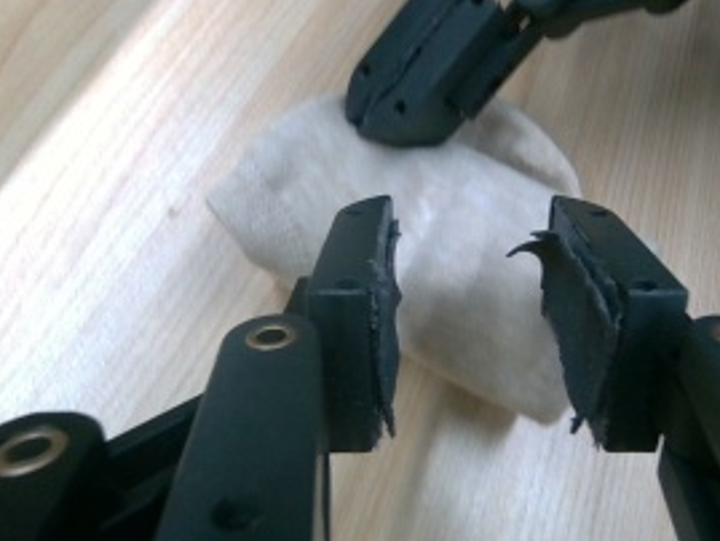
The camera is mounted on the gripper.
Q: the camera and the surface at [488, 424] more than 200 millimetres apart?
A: No
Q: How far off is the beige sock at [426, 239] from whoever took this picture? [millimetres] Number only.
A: 110
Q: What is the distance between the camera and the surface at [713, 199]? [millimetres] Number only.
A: 170
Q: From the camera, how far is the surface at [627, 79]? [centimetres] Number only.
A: 18.7
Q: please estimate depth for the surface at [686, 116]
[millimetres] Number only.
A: 183
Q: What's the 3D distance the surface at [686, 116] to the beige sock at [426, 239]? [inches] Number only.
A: 5.1
